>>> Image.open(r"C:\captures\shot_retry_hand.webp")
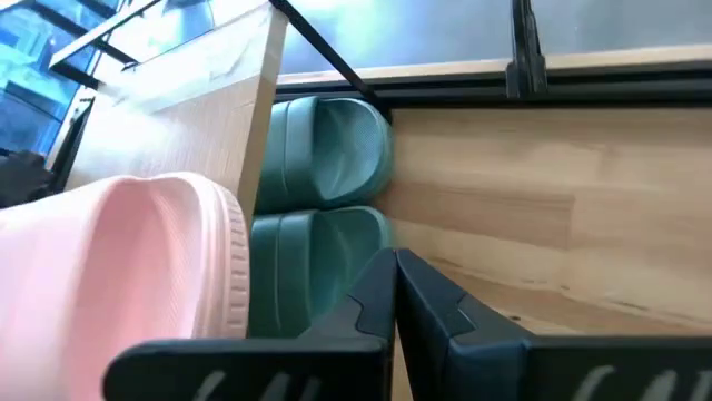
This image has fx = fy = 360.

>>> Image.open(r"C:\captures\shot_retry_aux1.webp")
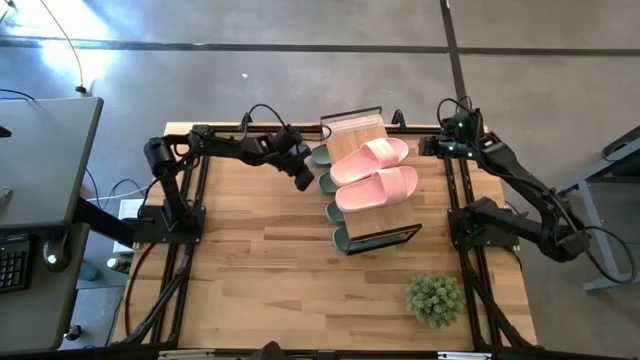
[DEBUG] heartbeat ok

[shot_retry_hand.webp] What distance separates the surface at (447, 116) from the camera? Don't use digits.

Twenty-nine centimetres.

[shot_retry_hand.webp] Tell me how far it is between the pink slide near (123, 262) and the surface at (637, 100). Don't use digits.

Thirty centimetres.

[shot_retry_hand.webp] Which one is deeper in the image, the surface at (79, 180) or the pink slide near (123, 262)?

The surface at (79, 180).

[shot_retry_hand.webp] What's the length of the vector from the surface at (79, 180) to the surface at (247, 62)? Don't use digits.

Seventeen centimetres.

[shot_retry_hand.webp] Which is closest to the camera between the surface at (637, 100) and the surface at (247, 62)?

The surface at (247, 62).

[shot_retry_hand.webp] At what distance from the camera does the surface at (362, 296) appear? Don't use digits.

Seven centimetres.

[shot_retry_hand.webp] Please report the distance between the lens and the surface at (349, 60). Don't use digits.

Thirty-seven centimetres.

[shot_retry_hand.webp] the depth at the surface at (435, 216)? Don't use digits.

Twenty-seven centimetres.

